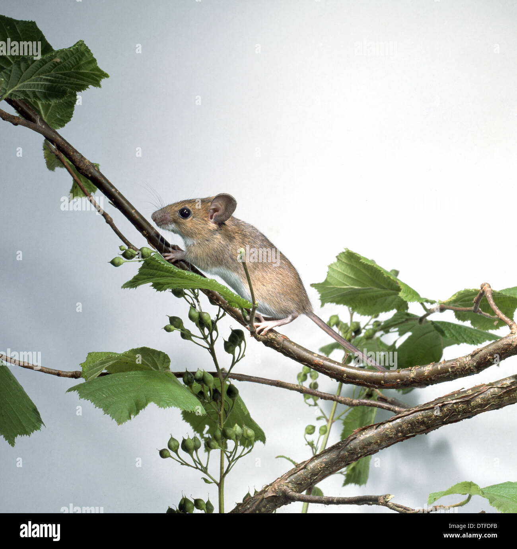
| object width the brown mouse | 29 millimeters |
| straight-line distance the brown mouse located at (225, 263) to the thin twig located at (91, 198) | 78 millimeters |
